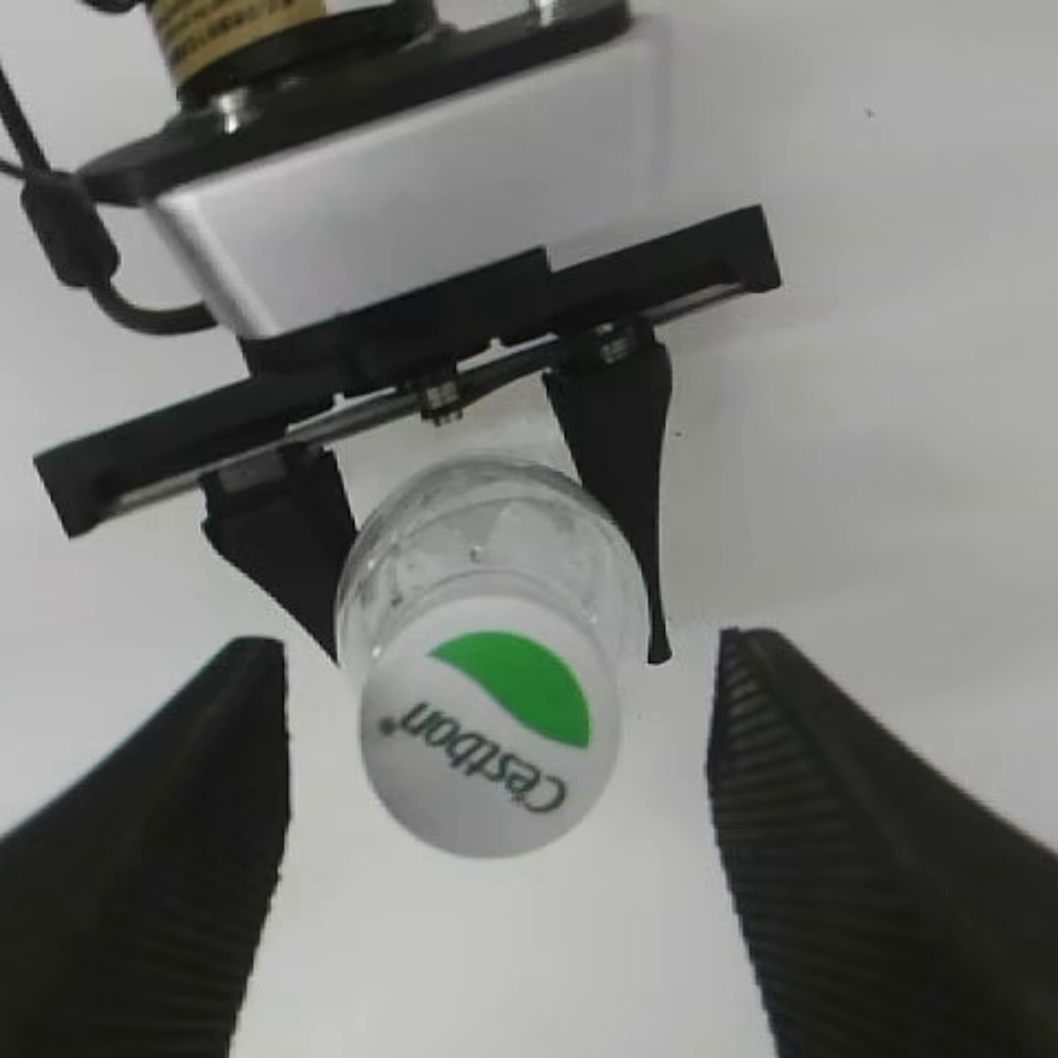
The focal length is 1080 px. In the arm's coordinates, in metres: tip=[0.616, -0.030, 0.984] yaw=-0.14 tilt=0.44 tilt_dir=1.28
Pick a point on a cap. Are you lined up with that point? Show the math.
Cap: pixel (490, 739)
Spot straight below the gripper: (499, 700)
Gap right in the picture ≈ -0.001 m
Gap up in the picture ≈ -0.005 m
Picture right, in the arm's axes = (cos(yaw), sin(yaw)) = (cos(-0.14), sin(-0.14)) = (0.990, -0.140)
Picture up, in the arm's axes = (-sin(yaw), cos(yaw)) = (0.140, 0.990)
Move = gap right × picture right + gap up × picture up = -0.001 × (0.990, -0.140) + (-0.005) × (0.140, 0.990) = (-0.002, -0.005) m
Target = tip + move = (0.616, -0.030) + (-0.002, -0.005) = (0.614, -0.035) m
Length of the move = √((-0.002)² + (-0.005)²) = 0.005 m
Lined up (within 0.02 m)? 0.005 < 0.02, so yes
